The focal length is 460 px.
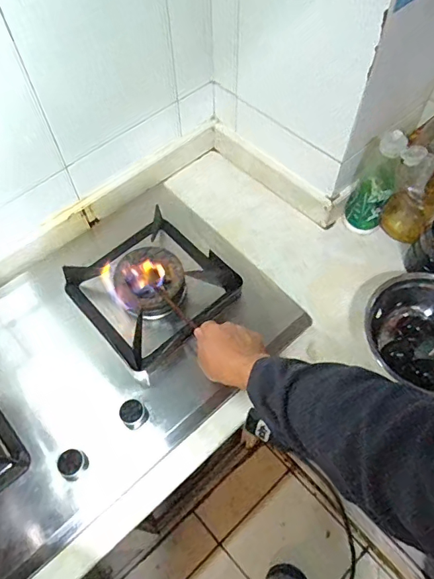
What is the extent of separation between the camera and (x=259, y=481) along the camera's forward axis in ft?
4.51

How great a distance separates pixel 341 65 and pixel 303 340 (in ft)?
1.44

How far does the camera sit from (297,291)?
0.84 meters

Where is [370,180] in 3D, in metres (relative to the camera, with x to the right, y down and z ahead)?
(0.265, -0.188, 0.793)

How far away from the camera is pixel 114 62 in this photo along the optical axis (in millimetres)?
780

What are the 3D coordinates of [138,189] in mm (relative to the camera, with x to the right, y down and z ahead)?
(-162, -207, 949)

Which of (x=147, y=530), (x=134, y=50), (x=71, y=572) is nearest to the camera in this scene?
(x=71, y=572)

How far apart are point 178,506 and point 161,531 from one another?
0.268 ft

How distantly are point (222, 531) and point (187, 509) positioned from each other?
0.400ft

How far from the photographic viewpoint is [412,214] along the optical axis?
85.6cm

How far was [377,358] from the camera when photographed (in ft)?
2.37

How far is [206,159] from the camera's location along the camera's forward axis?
3.173ft

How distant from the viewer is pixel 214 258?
81.4 cm

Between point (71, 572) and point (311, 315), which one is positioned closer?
point (71, 572)

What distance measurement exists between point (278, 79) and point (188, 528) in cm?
120.5

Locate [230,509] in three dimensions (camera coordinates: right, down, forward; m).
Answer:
(0.040, 0.653, 1.366)

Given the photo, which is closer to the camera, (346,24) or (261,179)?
(346,24)

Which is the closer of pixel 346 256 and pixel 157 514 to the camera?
pixel 346 256

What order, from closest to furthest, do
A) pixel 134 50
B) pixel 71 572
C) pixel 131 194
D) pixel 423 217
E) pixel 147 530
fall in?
pixel 71 572 → pixel 134 50 → pixel 423 217 → pixel 131 194 → pixel 147 530

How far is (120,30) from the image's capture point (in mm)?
751

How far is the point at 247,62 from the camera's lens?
2.685 ft

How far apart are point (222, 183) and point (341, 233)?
0.26m

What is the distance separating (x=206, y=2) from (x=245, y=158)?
28.7 centimetres
